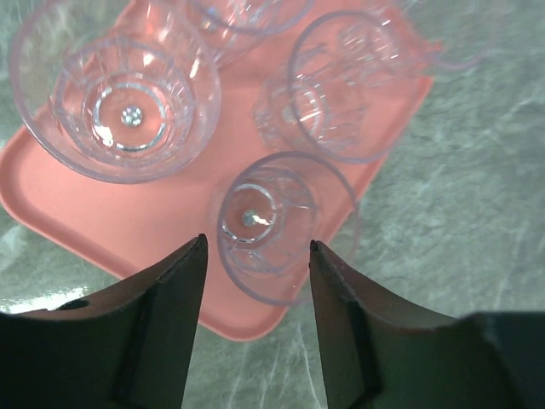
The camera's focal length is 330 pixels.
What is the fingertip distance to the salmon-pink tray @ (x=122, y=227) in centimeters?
12.8cm.
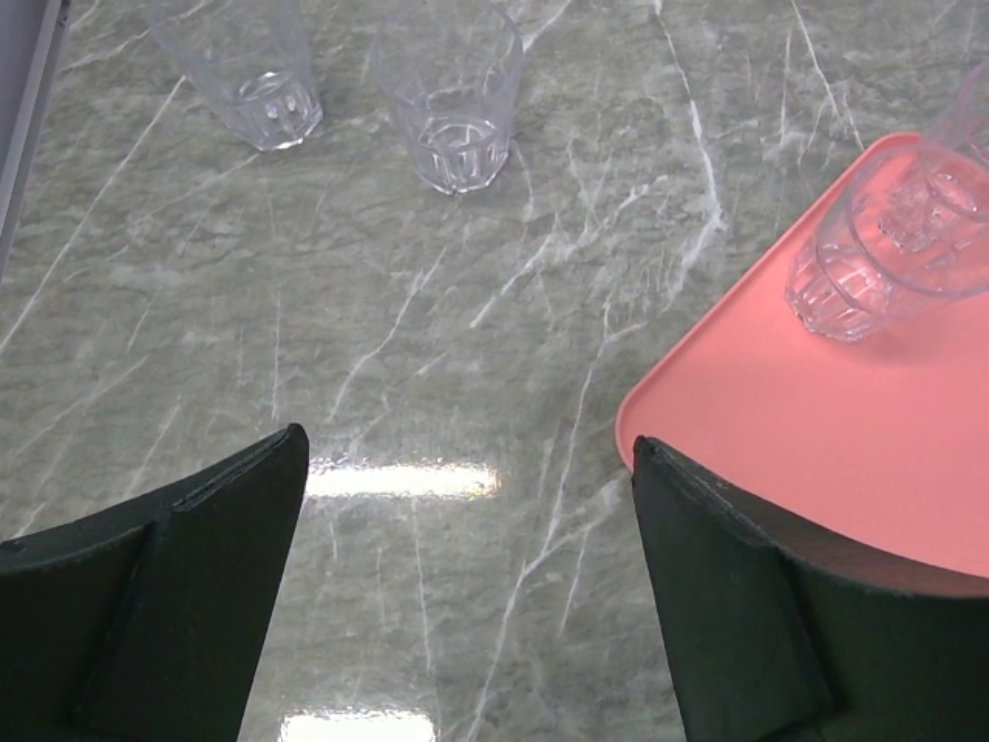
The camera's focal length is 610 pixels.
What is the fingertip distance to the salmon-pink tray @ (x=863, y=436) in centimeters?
30.1cm.
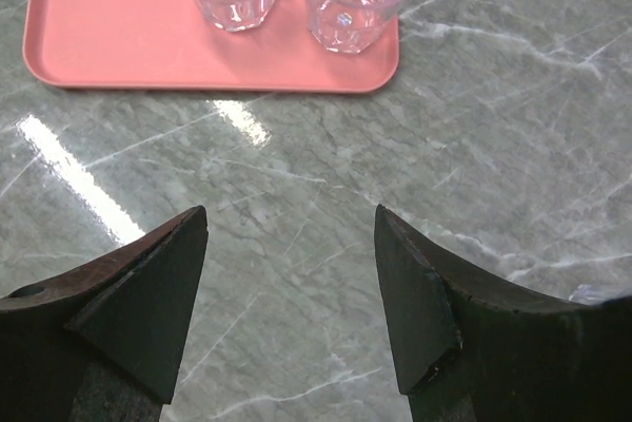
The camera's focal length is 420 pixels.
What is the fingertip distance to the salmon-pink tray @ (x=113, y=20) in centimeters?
29.1cm.
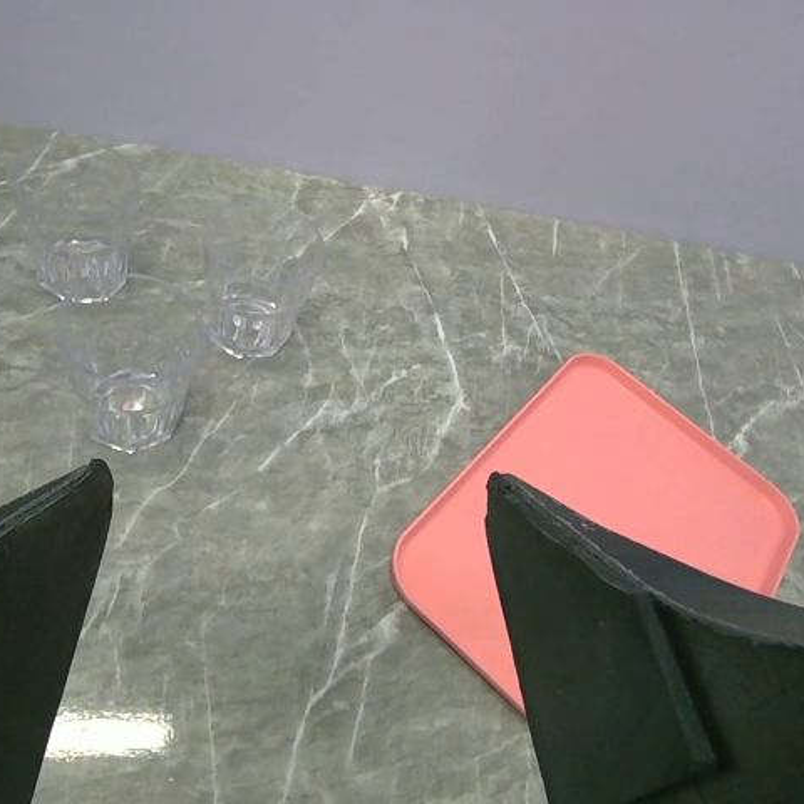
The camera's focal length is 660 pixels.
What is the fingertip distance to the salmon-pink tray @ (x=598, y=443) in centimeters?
44.0cm.
